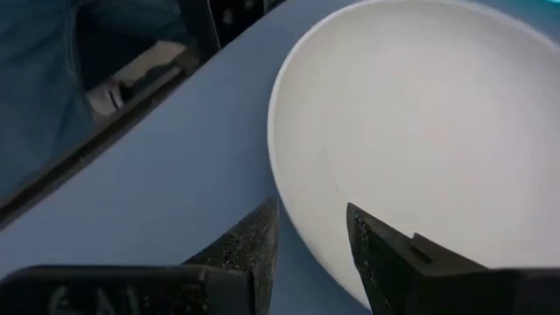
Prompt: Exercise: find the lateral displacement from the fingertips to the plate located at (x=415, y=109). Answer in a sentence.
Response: Lining my fingers up with the plate takes a sideways move of 7.0 centimetres right.

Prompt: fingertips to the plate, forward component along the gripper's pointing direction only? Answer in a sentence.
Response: Along the gripper's pointing direction, the plate lies ahead of the fingertips by 7.5 centimetres.

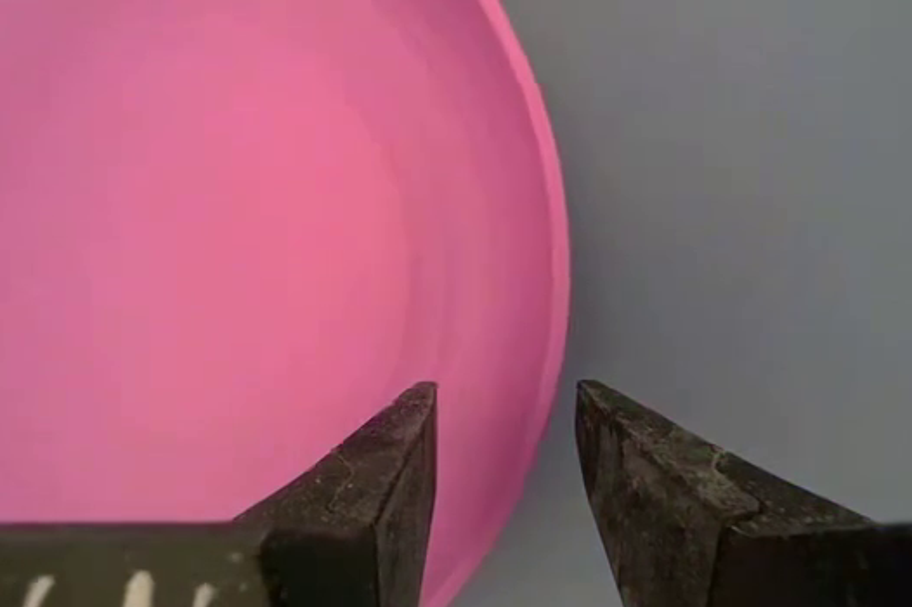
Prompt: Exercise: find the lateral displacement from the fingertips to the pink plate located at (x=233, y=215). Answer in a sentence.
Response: Lining my fingers up with the pink plate takes a sideways move of 6.8 centimetres left.

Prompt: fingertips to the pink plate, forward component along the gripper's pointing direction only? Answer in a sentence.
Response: Along the gripper's pointing direction, the pink plate lies ahead of the fingertips by 4.8 centimetres.

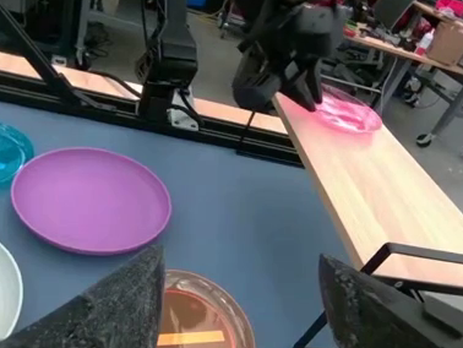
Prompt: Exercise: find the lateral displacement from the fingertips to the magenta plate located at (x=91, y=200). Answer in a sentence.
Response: Lining my fingers up with the magenta plate located at (x=91, y=200) takes a sideways move of 14.7 centimetres left.

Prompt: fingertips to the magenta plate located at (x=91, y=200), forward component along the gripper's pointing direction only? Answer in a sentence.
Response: Along the gripper's pointing direction, the magenta plate located at (x=91, y=200) lies ahead of the fingertips by 37.7 centimetres.

